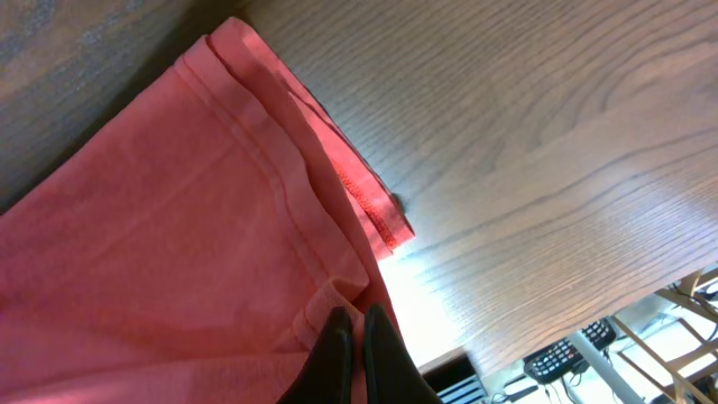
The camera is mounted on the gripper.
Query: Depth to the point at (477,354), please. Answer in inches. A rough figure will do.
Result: Estimated at 15 inches.
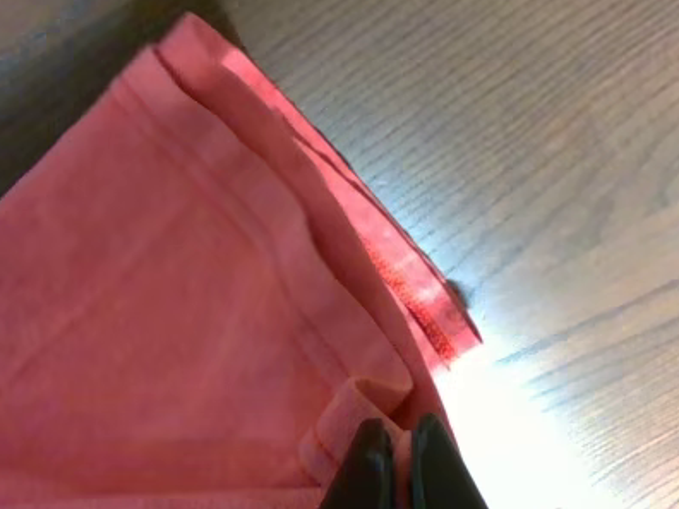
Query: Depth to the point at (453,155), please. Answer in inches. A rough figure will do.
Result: Estimated at 9 inches.
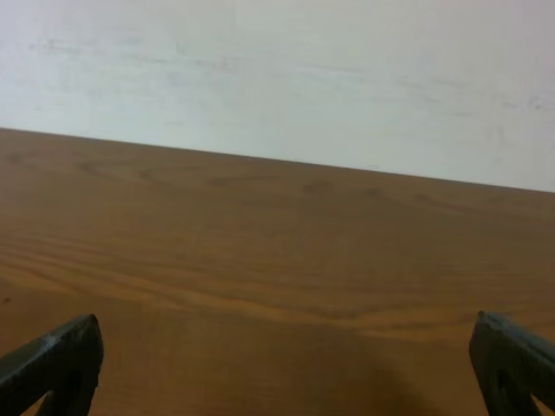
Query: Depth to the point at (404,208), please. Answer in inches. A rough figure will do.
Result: Estimated at 20 inches.
